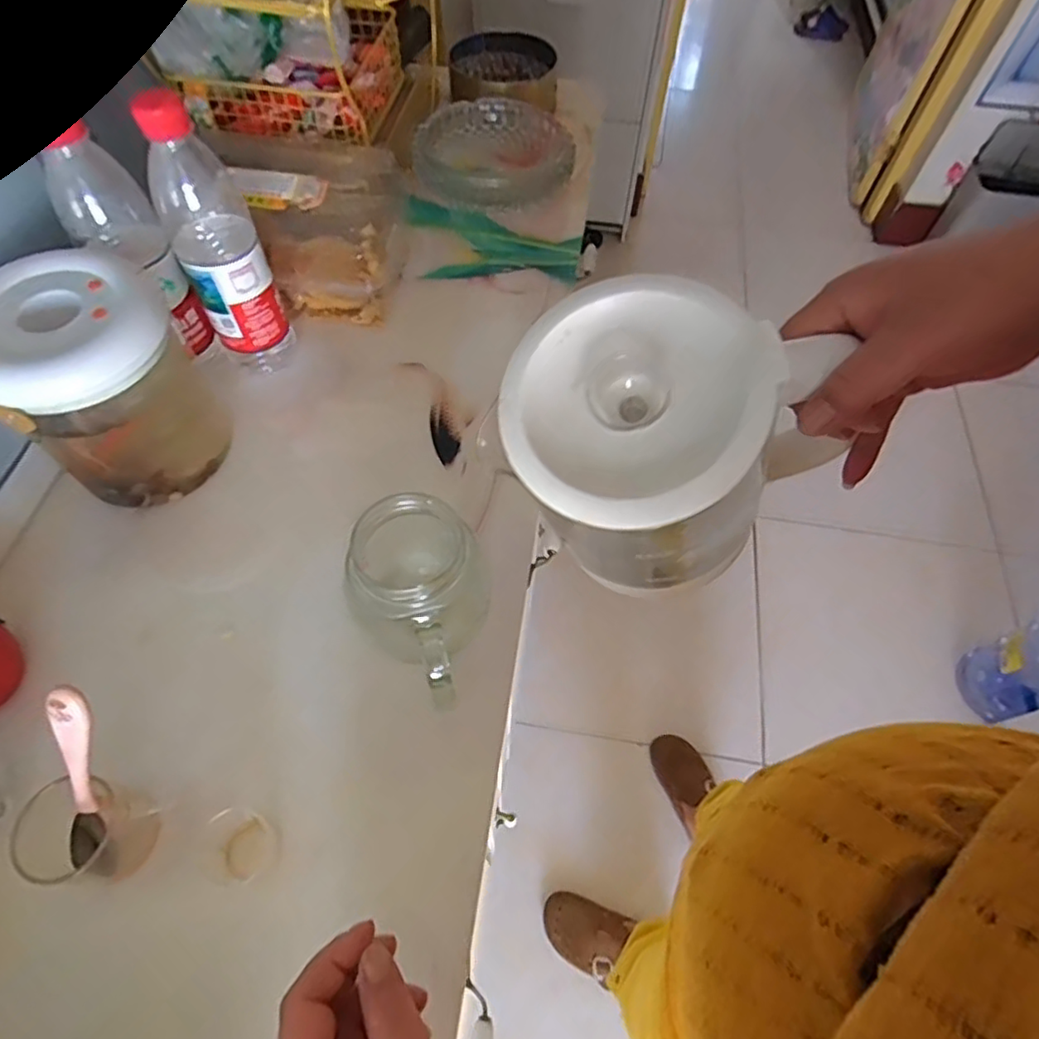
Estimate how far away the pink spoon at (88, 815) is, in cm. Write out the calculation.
Opposite edges: (63, 686), (93, 865)
Physical size across the view: about 10.1 cm
Size in pixels = sqrt((93 - 63)^2 + (865 - 686)^2) = 181 px
Focal length: about 620 px
Distance = focal length * physical size / size in pixels = 620 * 10.1 / 181 = 34.6 cm
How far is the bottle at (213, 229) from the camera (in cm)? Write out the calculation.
Opposite edges: (149, 89), (273, 369)
Physical size across the view: about 24.7 cm
Size in pixels = sqrt((273 - 149)^2 + (369 - 89)^2) = 306 px
Distance = focal length * physical size / size in pixels = 620 * 24.7 / 306 = 50.0 cm
